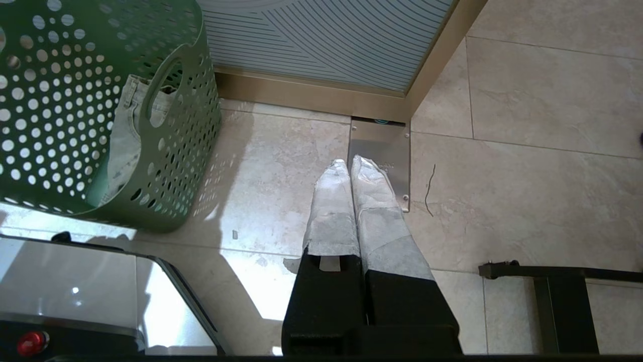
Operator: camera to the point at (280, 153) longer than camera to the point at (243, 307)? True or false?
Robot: True
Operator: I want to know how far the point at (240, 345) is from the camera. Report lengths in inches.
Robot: 25.7 inches
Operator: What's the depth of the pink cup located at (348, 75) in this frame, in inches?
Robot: I don't see a pink cup.
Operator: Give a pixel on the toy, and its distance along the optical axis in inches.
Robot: I don't see the toy anywhere in the frame.
